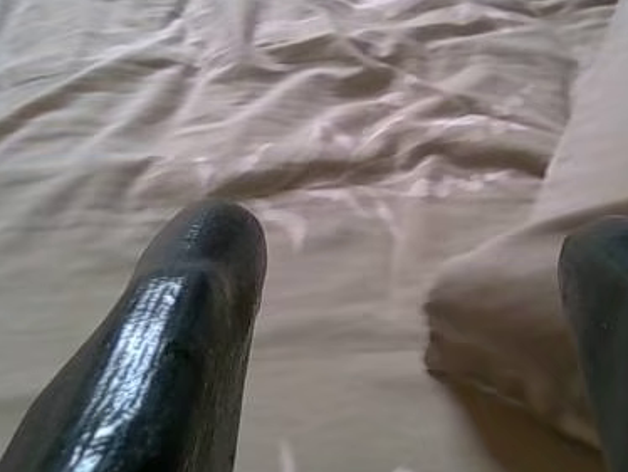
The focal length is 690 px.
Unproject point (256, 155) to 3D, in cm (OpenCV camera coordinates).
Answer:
(-3.7, -5.2, 43.5)

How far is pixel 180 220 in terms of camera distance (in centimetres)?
9.5

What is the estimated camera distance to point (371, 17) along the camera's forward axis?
1.682 feet

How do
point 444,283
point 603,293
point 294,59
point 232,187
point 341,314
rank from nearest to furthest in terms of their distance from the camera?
point 603,293, point 444,283, point 341,314, point 232,187, point 294,59

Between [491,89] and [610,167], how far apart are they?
0.608 ft

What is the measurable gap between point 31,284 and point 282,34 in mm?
252

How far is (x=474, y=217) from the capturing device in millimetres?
397

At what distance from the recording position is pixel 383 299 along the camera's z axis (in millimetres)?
369

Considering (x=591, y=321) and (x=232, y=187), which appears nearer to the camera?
(x=591, y=321)

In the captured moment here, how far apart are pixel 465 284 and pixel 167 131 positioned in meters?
0.25

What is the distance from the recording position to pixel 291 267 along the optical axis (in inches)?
15.24

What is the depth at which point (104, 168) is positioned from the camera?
1.444 ft

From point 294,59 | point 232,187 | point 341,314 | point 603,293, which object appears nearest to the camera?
point 603,293

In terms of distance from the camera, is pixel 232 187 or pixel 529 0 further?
pixel 529 0

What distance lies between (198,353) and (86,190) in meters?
0.39

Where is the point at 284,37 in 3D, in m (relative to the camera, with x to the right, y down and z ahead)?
(-0.023, -0.149, 0.505)

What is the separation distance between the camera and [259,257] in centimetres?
10.0

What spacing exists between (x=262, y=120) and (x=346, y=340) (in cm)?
17.2

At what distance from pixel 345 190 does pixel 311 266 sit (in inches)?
2.27

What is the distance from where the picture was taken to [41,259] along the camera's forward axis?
403 millimetres

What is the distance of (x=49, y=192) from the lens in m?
0.43

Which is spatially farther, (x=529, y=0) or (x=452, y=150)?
(x=529, y=0)

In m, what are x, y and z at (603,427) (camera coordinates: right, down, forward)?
(0.040, 0.026, 0.090)
